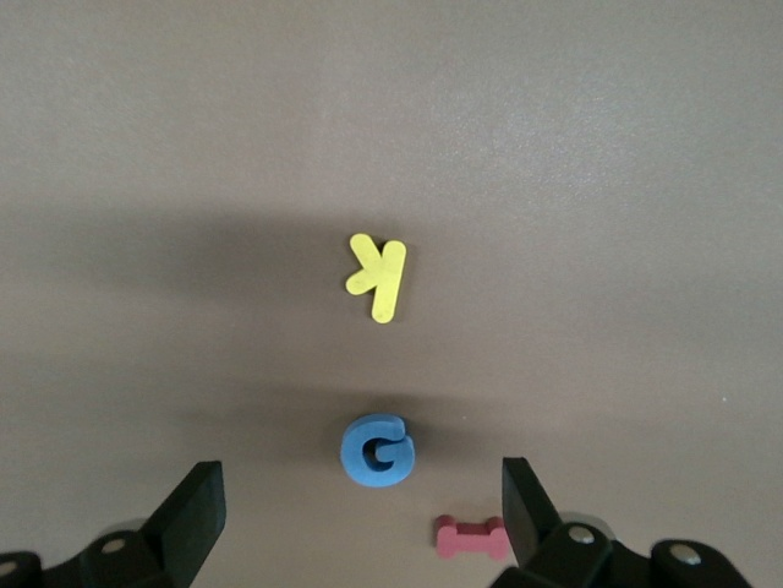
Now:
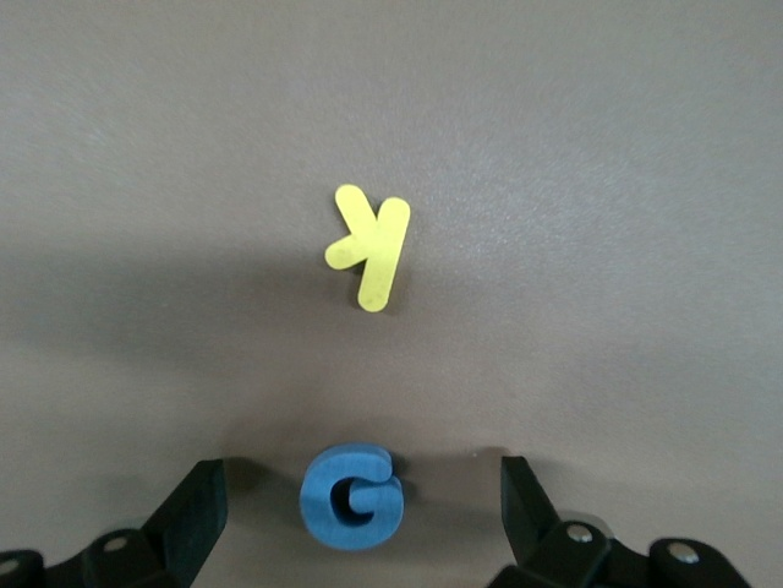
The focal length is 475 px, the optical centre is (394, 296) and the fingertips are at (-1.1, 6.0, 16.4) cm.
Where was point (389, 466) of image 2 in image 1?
[403, 429]
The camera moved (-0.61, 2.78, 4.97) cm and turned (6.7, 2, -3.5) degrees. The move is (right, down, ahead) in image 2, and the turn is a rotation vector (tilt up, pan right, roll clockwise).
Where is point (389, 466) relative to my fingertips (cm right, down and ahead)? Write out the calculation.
In image 1: (403, 429)
Lens distortion: small
With the camera's turn undone = (403, 429) rotated by (-6.7, -2, 3.5) degrees = (376, 491)
Shift in y = 491 - 466 = 25 px
Pixels from centre = 491 - 296 = 195 px
Depth = (focal length * move down - pixels from centre * move ahead) / shift = (475 * 2.78 - 195 * 4.97) / 25 = (1320.5 - 969.15) / 25 = 351.35 / 25 = 14.1 cm
Right of the camera = (x - centre x) * depth / focal length = (389 - 394) * 14.1 / 475 = -0.1 cm
Down from the camera = (y - centre y) * depth / focal length = (466 - 296) * 14.1 / 475 = 5.0 cm
From the fingertips = (right, down, depth) - fingertips = (-0.1, 5.0, 14.1) - (-1.1, 6.0, 16.4) = (1.0, -1.0, -2.3) cm
Between the fingers? maybe
